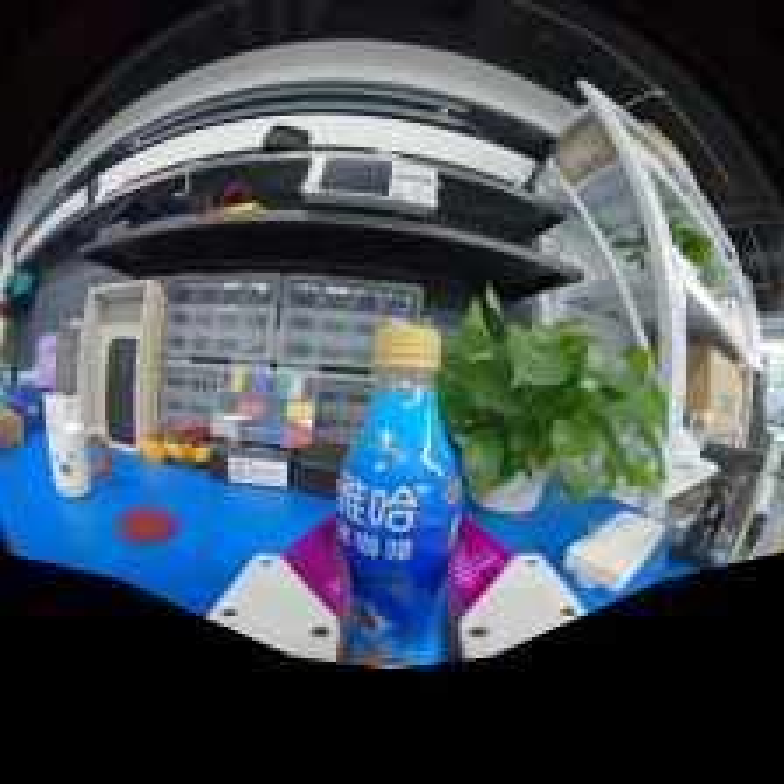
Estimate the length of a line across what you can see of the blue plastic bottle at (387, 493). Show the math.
Real size: about 4.5 cm
Endpoints: (337, 493), (463, 493)
Size in the image = 463 - 337 = 126 px
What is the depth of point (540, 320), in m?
0.816
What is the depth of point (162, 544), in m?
0.223
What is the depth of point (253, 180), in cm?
55.7
